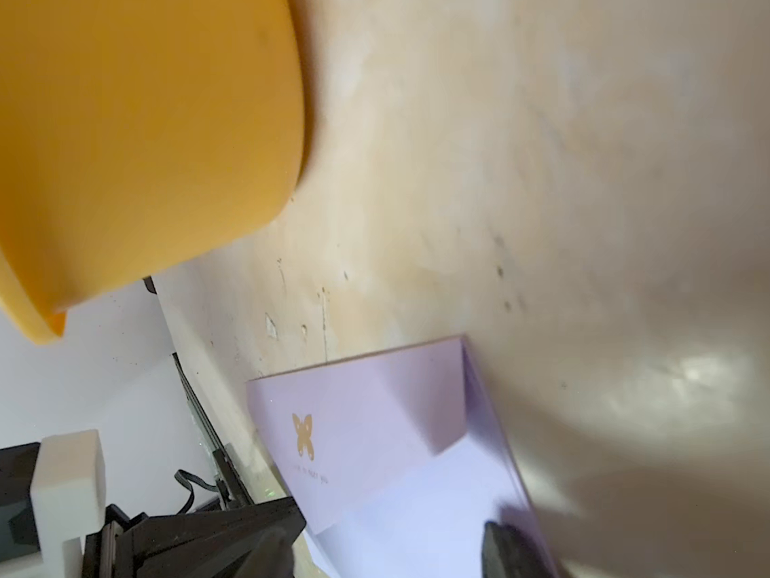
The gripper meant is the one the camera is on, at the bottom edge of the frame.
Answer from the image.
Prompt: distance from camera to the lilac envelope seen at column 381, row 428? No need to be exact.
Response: 5 inches

